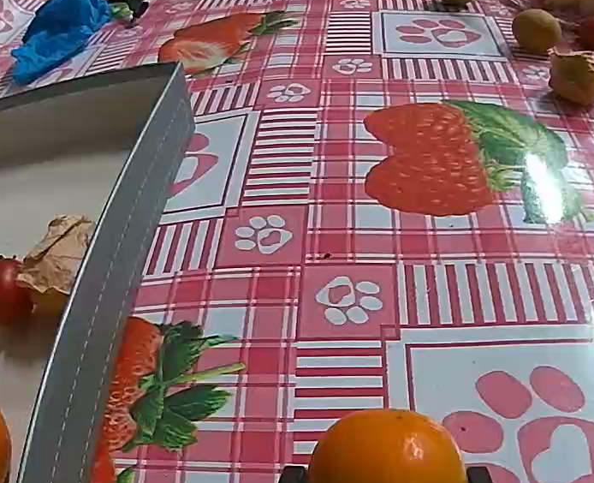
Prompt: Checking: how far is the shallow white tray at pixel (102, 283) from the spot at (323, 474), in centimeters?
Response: Roughly 8.4 centimeters

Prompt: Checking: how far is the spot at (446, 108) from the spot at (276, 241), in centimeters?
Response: Roughly 10.5 centimeters

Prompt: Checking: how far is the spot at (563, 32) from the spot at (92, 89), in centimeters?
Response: Roughly 27.0 centimeters

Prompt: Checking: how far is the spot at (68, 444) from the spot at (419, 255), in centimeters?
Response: Roughly 11.8 centimeters

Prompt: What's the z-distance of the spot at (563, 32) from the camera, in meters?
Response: Roughly 0.286 meters

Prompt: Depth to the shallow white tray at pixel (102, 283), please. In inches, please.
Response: Roughly 5.6 inches

